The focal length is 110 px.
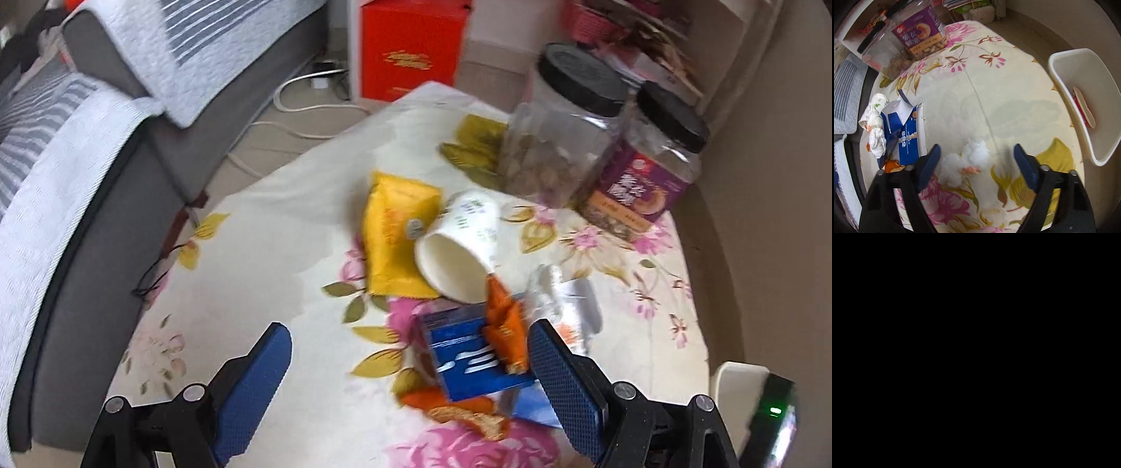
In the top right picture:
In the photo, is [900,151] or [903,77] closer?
[900,151]

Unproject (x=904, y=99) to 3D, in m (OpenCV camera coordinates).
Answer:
(-0.124, -0.030, 0.157)

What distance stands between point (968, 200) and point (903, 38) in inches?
12.44

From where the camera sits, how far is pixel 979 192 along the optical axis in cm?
12.3

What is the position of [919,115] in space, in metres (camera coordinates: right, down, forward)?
(-0.100, -0.003, 0.172)

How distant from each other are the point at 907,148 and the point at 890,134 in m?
0.038

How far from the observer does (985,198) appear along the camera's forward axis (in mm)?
118

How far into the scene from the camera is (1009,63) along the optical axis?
0.163 meters

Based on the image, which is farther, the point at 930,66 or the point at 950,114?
the point at 930,66

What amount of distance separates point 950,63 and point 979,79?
0.073 m

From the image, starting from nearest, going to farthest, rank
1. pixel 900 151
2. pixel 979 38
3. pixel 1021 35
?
1. pixel 900 151
2. pixel 979 38
3. pixel 1021 35

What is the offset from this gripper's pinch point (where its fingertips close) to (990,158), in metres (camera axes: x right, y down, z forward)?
(0.015, 0.016, 0.003)

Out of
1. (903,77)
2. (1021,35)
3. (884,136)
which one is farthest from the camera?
(1021,35)

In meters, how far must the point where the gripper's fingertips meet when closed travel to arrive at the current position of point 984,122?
0.035

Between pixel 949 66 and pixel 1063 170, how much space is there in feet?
0.826

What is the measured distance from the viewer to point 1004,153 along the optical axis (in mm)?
130

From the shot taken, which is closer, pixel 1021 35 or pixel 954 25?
pixel 954 25

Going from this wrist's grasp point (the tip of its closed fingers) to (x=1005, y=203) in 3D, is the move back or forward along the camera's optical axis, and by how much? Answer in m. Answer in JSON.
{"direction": "back", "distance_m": 0.018}

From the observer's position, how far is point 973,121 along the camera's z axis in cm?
15.0

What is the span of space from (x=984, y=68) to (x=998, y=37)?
10.9 cm

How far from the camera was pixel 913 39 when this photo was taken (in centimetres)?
15.8

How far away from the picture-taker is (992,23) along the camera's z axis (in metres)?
0.581

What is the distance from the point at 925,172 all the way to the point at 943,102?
11.8 cm

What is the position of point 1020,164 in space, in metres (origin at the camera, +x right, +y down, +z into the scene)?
(0.040, 0.044, 0.091)

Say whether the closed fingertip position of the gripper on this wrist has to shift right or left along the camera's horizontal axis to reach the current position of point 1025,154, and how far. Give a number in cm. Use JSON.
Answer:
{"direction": "right", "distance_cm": 4.1}

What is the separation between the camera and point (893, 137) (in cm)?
13.5

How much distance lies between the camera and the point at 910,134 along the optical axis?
0.492 ft
